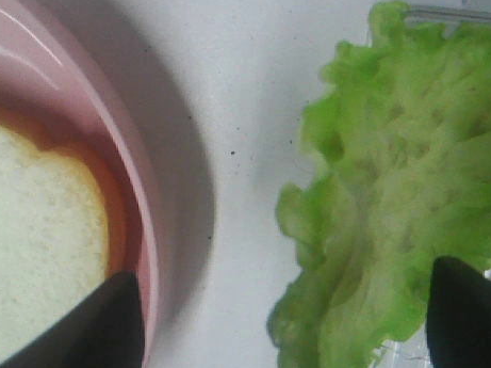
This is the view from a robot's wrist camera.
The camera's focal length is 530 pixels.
After a quarter turn to the right, which edge would the bread slice at (x=30, y=226) be closer to, the top or bottom?
(A) bottom
(B) top

(B) top

If the bread slice at (x=30, y=226) is to end up where the lettuce at (x=382, y=125) is now, must it go right or left in the camera view?
(A) right
(B) left

(A) right

Suppose the plate at (x=3, y=51) moved straight down the image without any sideways drift. Would it end up in the right half of the frame?
(A) yes
(B) no

(B) no

If the robot turns its camera a little to the left, does the plate at (x=3, y=51) move toward the middle of the view?
(A) yes
(B) no

(A) yes

Is the right half of the image free of the lettuce at (x=382, y=125)?
(A) no
(B) yes

(A) no

